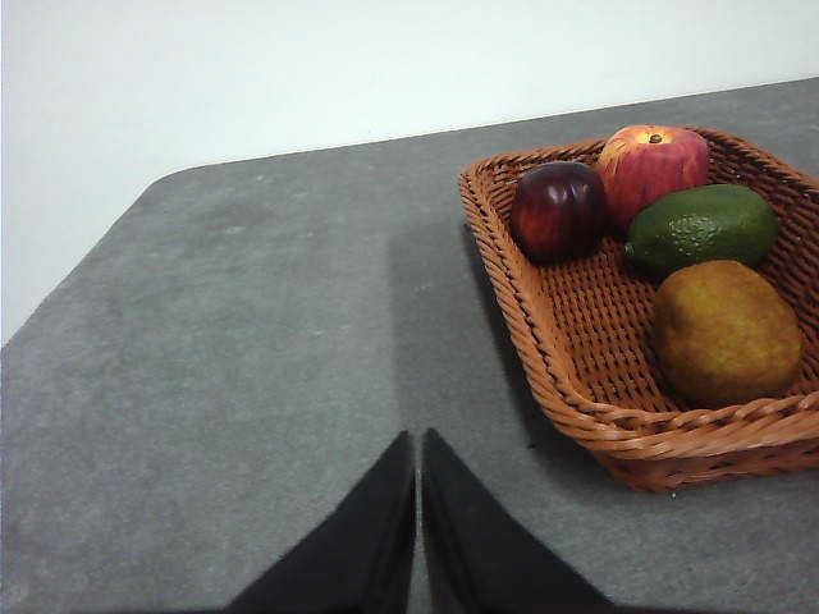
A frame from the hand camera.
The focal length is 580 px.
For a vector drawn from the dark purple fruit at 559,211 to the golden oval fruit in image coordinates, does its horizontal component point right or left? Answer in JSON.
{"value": "right"}
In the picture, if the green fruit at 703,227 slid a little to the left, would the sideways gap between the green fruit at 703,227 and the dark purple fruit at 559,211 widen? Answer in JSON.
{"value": "no"}
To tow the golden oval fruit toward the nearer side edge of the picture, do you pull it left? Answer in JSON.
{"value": "no"}
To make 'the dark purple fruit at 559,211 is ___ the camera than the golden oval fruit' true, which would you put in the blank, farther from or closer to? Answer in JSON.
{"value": "farther from"}
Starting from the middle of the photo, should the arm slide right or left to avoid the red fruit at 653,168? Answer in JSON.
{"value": "left"}
